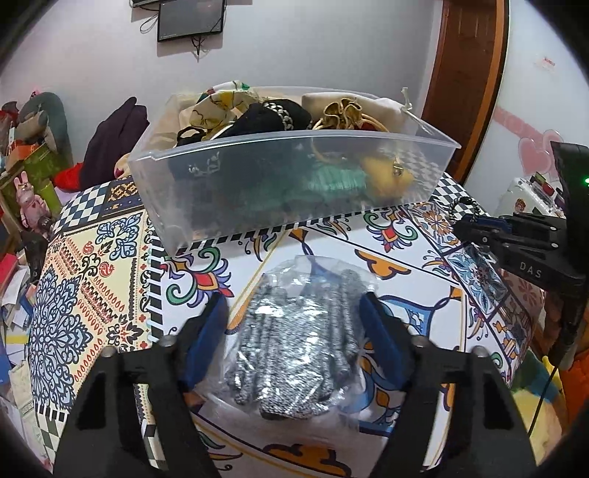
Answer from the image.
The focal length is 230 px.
Operator: dist the surface at <375, 75> to the surface at <325, 103>? I need it in centimeters.
Robot: 191.7
Operator: dist the surface at <341, 297> to the surface at <213, 58>? I need it in centimeters.
Robot: 155.8
Operator: dist the surface at <307, 138> to the surface at <129, 230>? I need it in centimeters.
Robot: 16.0
Operator: Is the surface at <325, 103> nearer the camera than the surface at <213, 58>, or is it the reverse?
Robot: surface at <325, 103>
